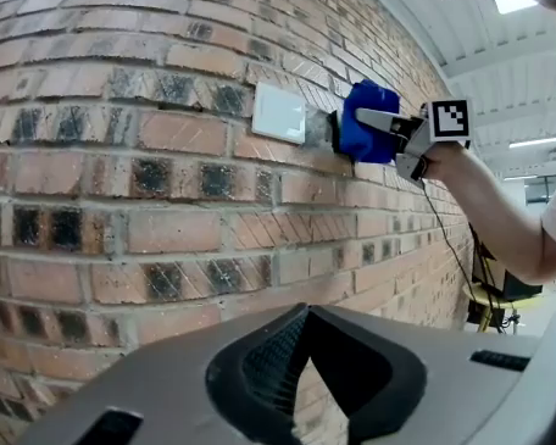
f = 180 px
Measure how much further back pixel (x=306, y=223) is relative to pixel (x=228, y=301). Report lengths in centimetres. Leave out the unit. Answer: 5.7
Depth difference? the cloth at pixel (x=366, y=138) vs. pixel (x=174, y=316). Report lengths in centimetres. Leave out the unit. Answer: 6.7
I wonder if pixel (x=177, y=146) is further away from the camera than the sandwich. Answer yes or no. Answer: No sandwich in this image.
